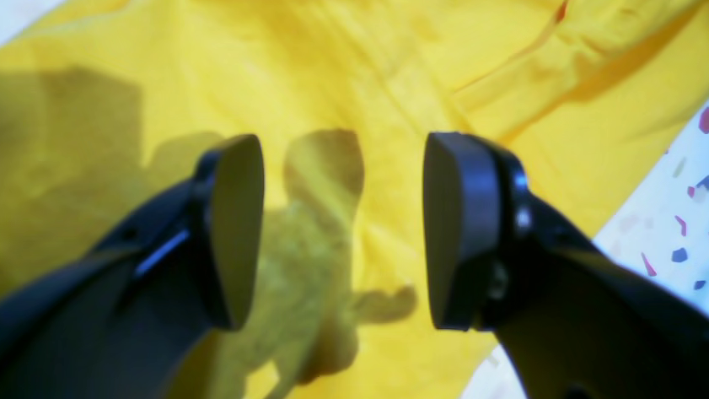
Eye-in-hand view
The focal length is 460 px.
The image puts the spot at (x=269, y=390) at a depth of 17 centimetres.
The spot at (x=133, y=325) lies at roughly 8 centimetres from the camera.
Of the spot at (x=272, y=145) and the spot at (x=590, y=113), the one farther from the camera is the spot at (x=590, y=113).
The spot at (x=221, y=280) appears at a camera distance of 9 centimetres.
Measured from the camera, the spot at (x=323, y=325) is 17 centimetres away.
